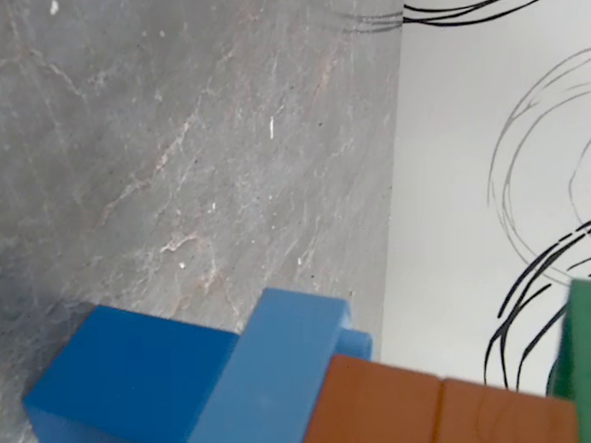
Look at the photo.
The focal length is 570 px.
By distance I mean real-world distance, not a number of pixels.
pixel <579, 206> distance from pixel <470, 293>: 11.6 centimeters
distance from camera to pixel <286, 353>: 11.0 centimeters
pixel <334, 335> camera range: 11.4 centimeters
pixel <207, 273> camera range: 20.0 centimeters
